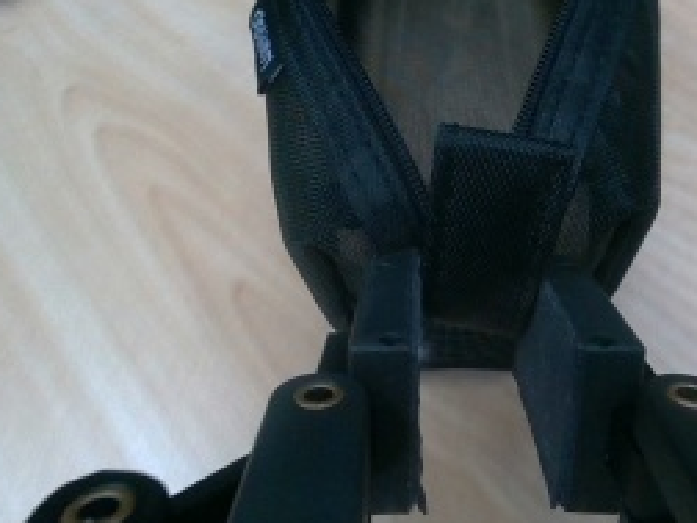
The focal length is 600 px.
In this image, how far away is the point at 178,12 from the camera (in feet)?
0.82

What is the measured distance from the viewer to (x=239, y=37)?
0.23 meters

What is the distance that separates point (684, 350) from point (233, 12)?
0.20m

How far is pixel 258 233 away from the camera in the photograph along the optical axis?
0.18 metres

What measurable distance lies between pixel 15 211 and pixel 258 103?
85 millimetres

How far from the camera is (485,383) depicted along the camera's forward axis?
0.474 ft

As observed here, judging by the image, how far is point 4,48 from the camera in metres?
0.25

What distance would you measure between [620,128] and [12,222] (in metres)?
0.18

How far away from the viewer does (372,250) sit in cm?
9.6

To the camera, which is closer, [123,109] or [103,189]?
[103,189]

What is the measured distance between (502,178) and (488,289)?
0.02 metres

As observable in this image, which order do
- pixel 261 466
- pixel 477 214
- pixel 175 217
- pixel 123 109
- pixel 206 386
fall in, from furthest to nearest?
1. pixel 123 109
2. pixel 175 217
3. pixel 206 386
4. pixel 477 214
5. pixel 261 466

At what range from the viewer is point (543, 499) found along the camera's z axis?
12.7 centimetres

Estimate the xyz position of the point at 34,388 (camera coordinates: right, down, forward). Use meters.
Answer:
(-0.082, 0.034, 0.166)

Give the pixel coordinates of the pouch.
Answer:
(463, 112)

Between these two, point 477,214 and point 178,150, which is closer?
point 477,214

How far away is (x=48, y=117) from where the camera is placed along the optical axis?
0.741 ft

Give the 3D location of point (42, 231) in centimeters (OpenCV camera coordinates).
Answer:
(-9.4, -0.9, 19.6)
